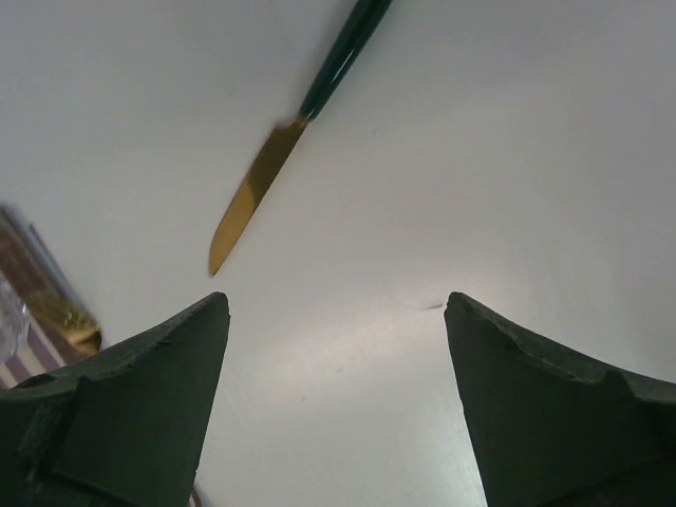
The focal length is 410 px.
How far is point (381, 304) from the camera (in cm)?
26.6
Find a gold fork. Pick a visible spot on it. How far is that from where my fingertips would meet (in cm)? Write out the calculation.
Where the fingertips would meet: at (336, 300), depth ≈ 14.9 cm
Gold fork: at (48, 306), depth ≈ 28.4 cm
Ahead = object depth - fingertip depth = 28.4 - 14.9 = 13.5 cm
Right of the fingertips ≈ -20.2 cm
Down from the fingertips ≈ 2.0 cm
Total distance = √(ahead² + right² + down²) = √(13.5² + (-20.2)² + 2.0²) = 24.4 cm
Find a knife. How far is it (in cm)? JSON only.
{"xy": [278, 139], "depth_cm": 23.8}
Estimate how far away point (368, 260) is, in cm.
25.8
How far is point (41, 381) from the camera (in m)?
0.074
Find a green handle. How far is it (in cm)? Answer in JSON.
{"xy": [313, 100], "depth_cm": 22.4}
